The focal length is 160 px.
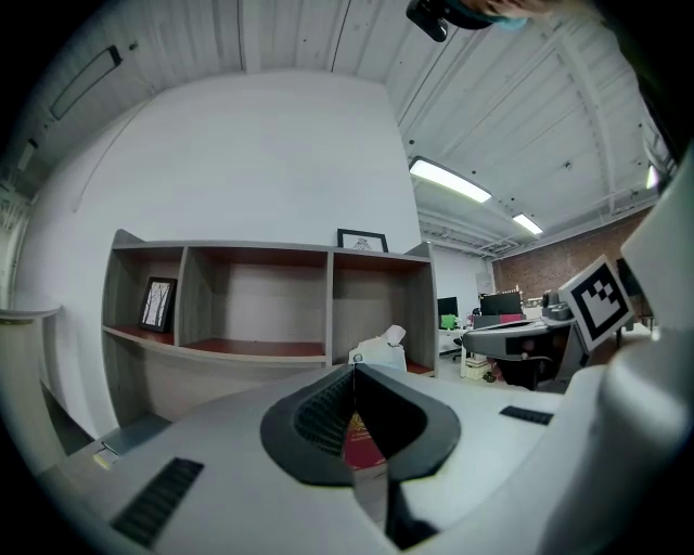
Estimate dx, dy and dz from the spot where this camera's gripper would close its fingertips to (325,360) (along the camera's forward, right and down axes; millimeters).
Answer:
(172, -51, 94)

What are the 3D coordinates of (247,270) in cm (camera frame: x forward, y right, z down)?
(39.3, -27.0, -2.6)

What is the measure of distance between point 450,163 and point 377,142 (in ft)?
5.49

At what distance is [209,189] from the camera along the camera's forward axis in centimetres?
40.0

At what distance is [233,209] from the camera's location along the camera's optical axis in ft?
1.34

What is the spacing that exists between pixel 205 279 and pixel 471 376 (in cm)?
305.4

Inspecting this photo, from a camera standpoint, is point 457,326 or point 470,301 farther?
point 470,301

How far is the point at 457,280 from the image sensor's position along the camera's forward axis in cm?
362.6

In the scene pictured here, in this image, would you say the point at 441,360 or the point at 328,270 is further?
the point at 441,360

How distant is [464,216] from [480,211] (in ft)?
1.01

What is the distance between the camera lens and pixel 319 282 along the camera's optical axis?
436 mm

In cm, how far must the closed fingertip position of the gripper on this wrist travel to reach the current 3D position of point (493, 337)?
15.2

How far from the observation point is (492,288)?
381.6cm

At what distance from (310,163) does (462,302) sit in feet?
14.23

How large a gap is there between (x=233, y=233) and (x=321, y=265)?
27.4 centimetres

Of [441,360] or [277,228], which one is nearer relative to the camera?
[277,228]

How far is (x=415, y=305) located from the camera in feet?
1.42

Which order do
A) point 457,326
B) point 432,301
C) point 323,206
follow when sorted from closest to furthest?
point 432,301, point 323,206, point 457,326

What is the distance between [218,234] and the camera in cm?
38.7

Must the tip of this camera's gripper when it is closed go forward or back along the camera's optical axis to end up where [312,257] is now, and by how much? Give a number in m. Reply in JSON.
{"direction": "forward", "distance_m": 0.243}

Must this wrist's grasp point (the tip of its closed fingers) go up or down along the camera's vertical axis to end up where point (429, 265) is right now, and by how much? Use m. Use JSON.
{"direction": "up", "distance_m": 0.092}

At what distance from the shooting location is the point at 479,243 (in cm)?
336.0

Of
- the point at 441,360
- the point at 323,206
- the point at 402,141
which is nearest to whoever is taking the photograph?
the point at 323,206

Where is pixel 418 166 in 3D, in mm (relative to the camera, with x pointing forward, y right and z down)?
(1261, 629, -1050)

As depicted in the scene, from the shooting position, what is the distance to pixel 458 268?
369.7 cm

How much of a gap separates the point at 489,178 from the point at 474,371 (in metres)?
2.77

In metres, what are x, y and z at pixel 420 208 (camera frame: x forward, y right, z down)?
(2.418, 1.151, -1.171)
